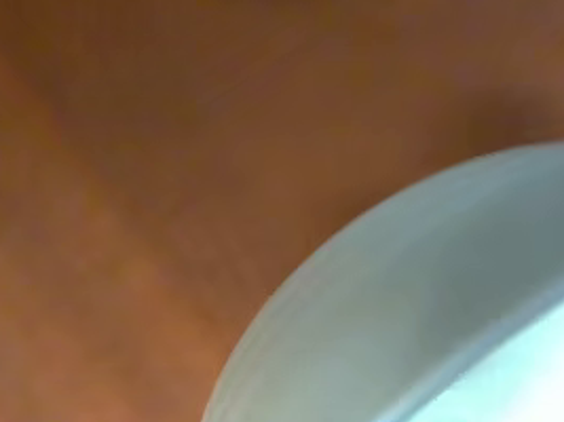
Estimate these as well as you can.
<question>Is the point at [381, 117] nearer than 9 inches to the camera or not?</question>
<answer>no</answer>
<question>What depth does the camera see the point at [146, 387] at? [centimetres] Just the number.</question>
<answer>28.4</answer>
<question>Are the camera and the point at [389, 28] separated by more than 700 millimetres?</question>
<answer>no</answer>
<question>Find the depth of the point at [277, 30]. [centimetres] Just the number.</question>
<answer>32.9</answer>
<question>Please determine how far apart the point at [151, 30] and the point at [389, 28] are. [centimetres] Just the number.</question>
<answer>11.6</answer>
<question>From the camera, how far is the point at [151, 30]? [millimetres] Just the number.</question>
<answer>312</answer>
